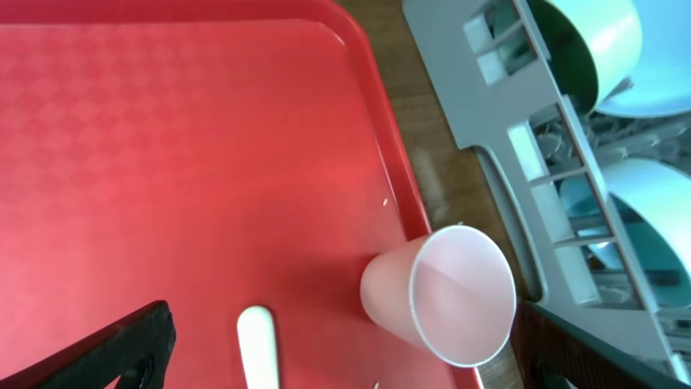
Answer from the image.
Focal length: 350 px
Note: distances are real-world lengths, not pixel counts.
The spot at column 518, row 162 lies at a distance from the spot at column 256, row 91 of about 21.7 cm.
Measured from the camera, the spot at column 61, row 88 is 21.6 cm away.
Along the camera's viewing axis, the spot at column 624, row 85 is 33.0 cm out.
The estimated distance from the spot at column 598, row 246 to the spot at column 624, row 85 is 18.0 cm.
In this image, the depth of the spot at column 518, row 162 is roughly 28.6 cm.
